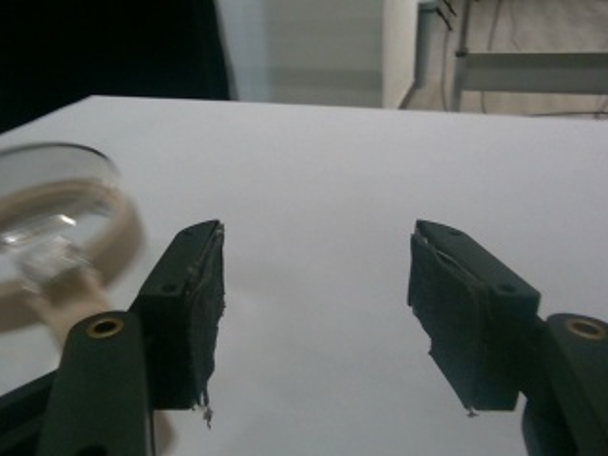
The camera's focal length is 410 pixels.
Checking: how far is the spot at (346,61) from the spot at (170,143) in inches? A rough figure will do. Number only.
55
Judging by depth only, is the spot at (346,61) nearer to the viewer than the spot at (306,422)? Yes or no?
no
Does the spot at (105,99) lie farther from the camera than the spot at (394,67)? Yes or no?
no
